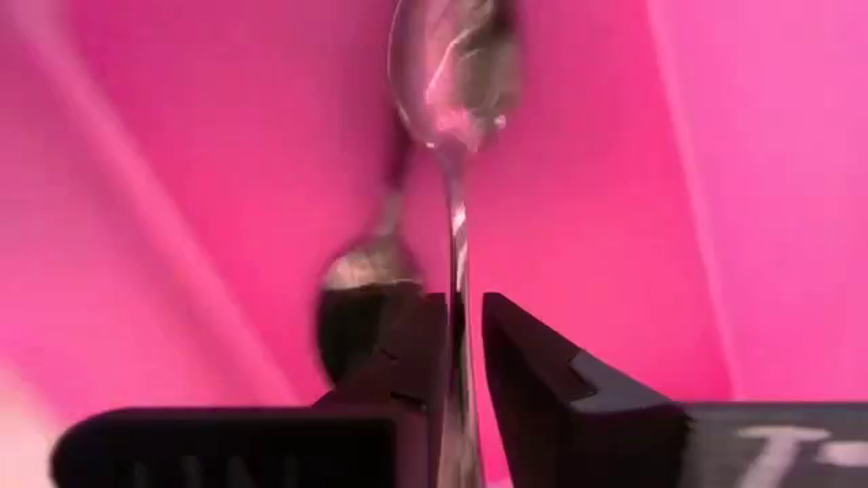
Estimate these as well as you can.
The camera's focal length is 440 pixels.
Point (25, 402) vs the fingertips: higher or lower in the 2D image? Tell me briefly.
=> Point (25, 402) is lower in the 2D image.
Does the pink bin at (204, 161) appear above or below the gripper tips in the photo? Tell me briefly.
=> The pink bin at (204, 161) appears above the gripper tips in the photo.
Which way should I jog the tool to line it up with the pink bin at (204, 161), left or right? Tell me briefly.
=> Left, no doubt.
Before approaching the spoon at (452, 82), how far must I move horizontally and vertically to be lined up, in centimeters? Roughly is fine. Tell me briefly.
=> 1 centimetre to the left and 5 centimetres up.
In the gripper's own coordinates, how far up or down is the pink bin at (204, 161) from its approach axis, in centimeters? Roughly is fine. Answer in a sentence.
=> That's 3 centimetres up, gripper frame.
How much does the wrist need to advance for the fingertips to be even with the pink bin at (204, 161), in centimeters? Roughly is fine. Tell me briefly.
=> Roughly 5 centimetres.
